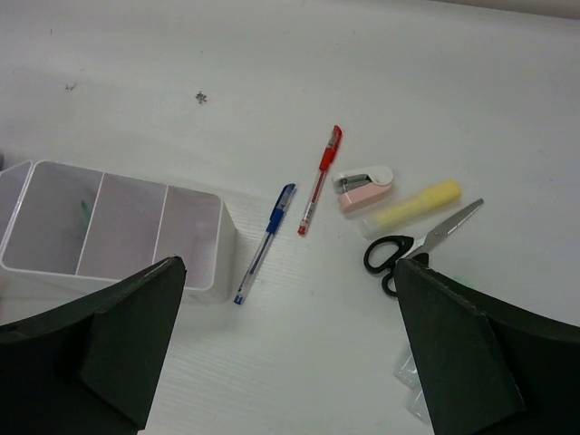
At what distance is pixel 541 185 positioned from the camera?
401 millimetres

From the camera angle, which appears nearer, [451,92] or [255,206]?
[255,206]

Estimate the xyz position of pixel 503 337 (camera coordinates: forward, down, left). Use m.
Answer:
(0.073, 0.025, -0.045)

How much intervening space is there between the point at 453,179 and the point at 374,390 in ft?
0.806

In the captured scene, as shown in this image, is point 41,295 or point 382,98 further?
point 382,98

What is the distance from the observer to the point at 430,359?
110 millimetres

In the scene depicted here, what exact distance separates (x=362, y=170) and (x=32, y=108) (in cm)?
46.6

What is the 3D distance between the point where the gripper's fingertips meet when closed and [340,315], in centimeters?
23.0

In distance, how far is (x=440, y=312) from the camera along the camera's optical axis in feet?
0.335

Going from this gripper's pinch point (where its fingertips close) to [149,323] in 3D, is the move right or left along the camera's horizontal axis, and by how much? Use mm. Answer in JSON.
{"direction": "left", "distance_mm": 45}

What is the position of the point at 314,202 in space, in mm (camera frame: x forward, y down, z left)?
(409, -15, -32)

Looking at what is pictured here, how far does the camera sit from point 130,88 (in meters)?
0.500

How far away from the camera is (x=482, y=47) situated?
489 mm

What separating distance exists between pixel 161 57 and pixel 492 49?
468 millimetres

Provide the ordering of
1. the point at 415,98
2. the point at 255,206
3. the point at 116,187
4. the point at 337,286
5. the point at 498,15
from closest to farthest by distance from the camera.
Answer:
the point at 116,187, the point at 337,286, the point at 255,206, the point at 415,98, the point at 498,15

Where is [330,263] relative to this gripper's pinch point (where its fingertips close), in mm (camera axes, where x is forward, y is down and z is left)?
(232, 30, -46)

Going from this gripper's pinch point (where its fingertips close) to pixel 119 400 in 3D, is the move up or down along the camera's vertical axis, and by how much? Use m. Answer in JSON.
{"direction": "down", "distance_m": 0.029}

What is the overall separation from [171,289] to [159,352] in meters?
0.023

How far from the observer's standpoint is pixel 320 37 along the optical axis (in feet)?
1.693

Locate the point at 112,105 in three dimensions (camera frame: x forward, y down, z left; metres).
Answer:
(0.490, -0.153, 0.241)

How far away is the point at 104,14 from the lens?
568mm

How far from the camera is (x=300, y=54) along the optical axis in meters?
0.504

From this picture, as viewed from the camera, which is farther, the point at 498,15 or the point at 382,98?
the point at 498,15

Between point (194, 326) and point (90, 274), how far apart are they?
11.9 centimetres

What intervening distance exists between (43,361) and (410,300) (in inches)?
4.34

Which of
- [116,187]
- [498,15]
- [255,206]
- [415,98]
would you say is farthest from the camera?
[498,15]

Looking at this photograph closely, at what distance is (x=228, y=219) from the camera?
366mm
